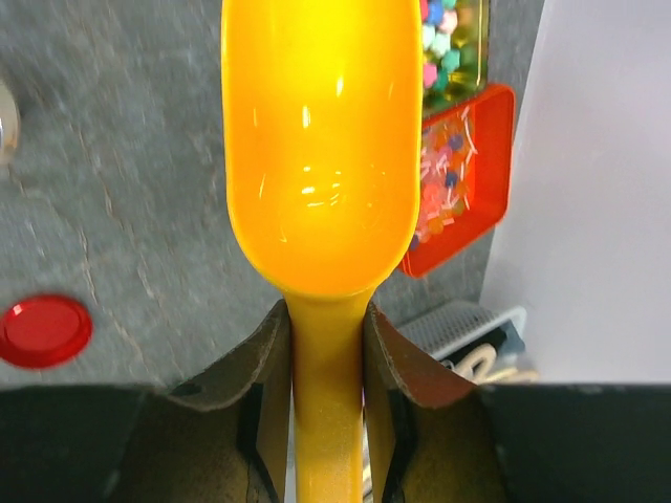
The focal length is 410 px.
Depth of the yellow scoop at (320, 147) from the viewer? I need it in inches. 5.4
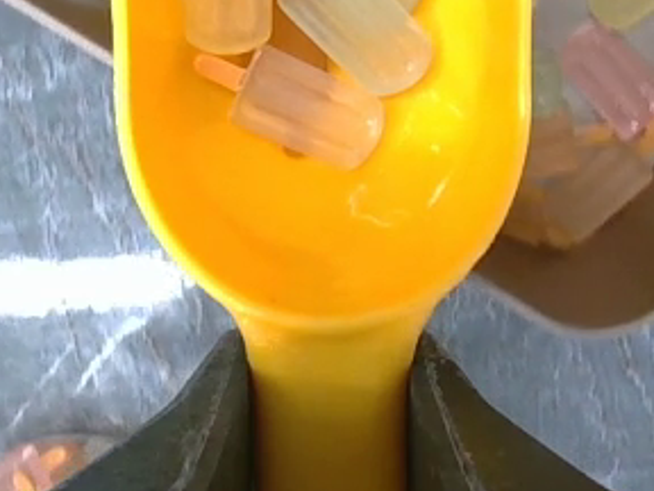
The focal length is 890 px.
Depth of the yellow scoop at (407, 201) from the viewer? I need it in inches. 5.2
